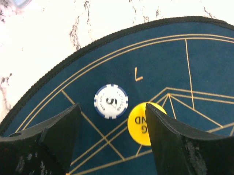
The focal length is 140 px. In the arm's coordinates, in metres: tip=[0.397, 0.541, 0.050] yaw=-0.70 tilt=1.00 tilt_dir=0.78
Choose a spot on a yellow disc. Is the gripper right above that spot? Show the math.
Yellow disc: at (140, 122)
Going straight down, the gripper lands at: (111, 107)
Gap right in the picture ≈ 0.035 m
Gap up in the picture ≈ -0.018 m
Picture right, in the arm's axes = (cos(yaw), sin(yaw)) = (cos(-0.70), sin(-0.70)) = (0.765, -0.644)
Picture up, in the arm's axes = (-sin(yaw), cos(yaw)) = (0.644, 0.765)
Move = gap right × picture right + gap up × picture up = 0.035 × (0.765, -0.644) + (-0.018) × (0.644, 0.765) = (0.015, -0.036) m
Goal = tip + move = (0.397, 0.541) + (0.015, -0.036) = (0.412, 0.505) m
Length of the move = √(0.015² + (-0.036)²) = 0.039 m
Lined up (within 0.02 m)? 0.039 ≥ 0.02, so no
